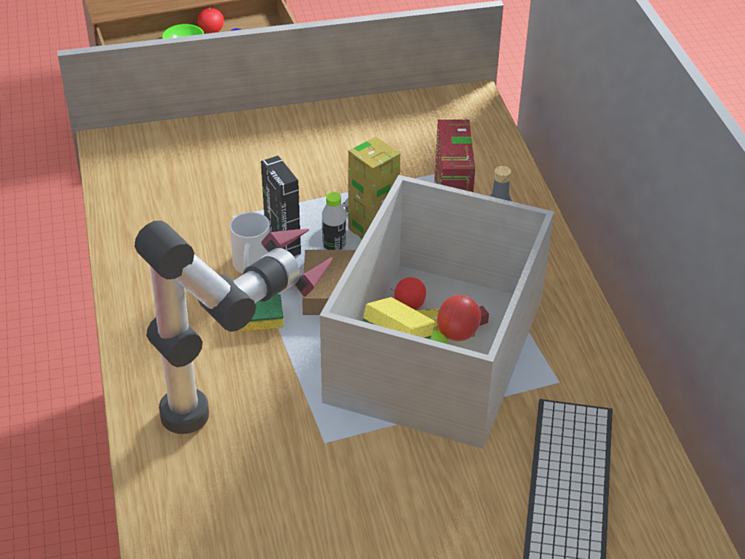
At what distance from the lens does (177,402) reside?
86.69 inches

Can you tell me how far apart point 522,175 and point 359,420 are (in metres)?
0.78

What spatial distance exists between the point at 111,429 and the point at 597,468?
84.0 cm

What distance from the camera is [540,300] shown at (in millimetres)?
2472

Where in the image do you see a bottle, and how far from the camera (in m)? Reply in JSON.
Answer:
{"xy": [333, 223], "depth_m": 2.514}

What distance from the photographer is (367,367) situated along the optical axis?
2.19 meters

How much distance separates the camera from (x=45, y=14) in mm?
4851

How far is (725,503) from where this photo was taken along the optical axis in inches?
89.92

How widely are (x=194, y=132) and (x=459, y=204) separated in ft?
2.49

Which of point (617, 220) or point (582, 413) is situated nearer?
point (582, 413)

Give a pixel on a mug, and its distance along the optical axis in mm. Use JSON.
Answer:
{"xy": [248, 239], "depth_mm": 2468}

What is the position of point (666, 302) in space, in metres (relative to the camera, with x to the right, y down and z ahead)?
(0.553, 0.043, 2.413)

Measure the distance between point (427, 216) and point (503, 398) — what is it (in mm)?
384

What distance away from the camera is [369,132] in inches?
113.27

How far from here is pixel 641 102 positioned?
7.850 ft

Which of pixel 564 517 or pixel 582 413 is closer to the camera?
pixel 564 517

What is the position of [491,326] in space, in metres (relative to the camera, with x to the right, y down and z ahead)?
(0.225, 0.089, 2.431)

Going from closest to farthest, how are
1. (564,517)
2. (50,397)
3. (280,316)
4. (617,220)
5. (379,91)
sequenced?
(564,517)
(280,316)
(617,220)
(379,91)
(50,397)

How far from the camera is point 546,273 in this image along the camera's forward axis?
8.352 feet
